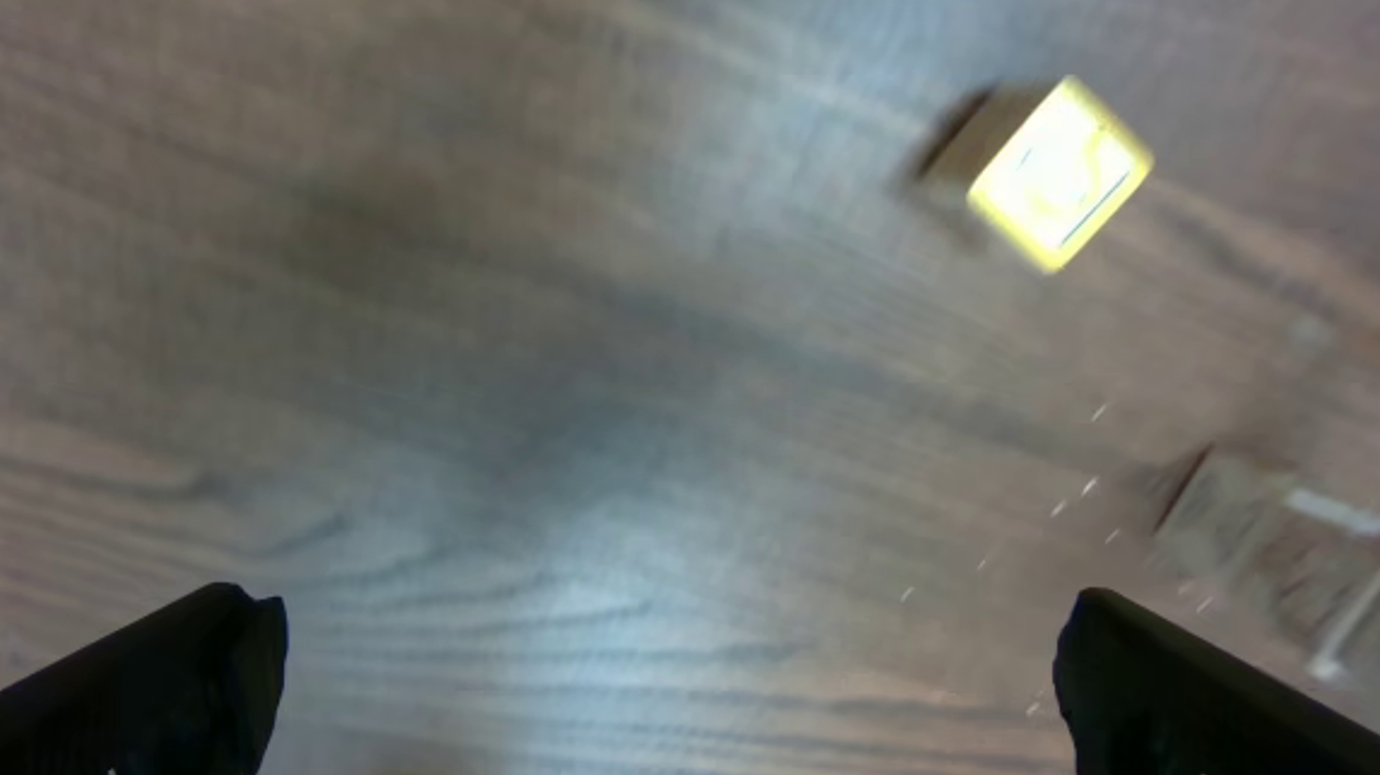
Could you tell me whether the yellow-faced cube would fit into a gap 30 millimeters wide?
No
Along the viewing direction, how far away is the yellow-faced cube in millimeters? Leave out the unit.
171
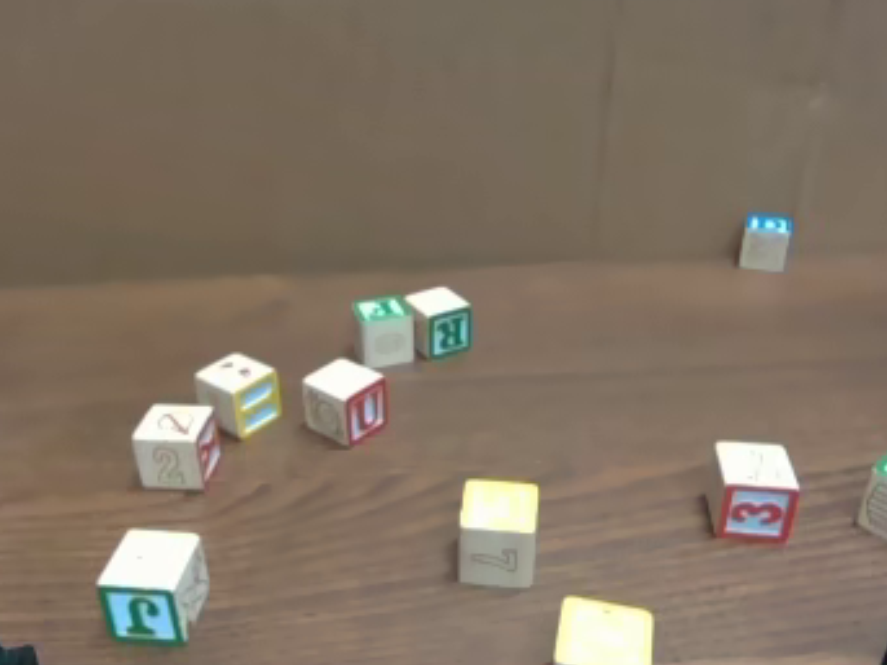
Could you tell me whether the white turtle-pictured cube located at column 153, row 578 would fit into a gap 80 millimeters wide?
Yes
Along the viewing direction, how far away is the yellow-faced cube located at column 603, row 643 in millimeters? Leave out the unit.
274
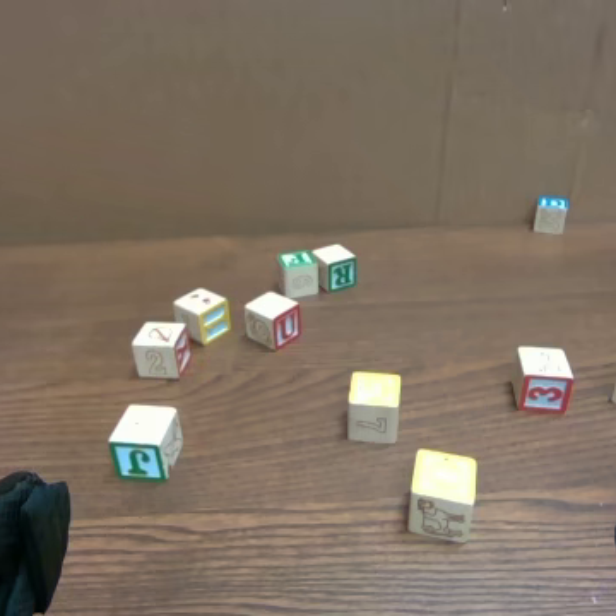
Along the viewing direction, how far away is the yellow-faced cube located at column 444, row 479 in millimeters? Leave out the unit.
274
